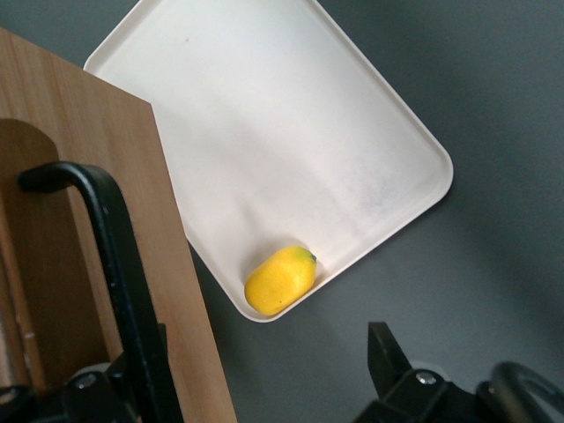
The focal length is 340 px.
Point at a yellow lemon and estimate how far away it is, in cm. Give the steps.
Position in the image: (279, 280)
Edge pixels: (251, 305), (312, 255)
Size in the image = sqrt((312 - 251)**2 + (305 - 255)**2) = 79 px
Real size ~ 7.9 cm
Distance = focal length * real size / size in the image = 340 * 7.9 / 79 = 34.0 cm
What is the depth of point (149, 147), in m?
0.23
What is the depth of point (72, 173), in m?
0.11
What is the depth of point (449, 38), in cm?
31.7
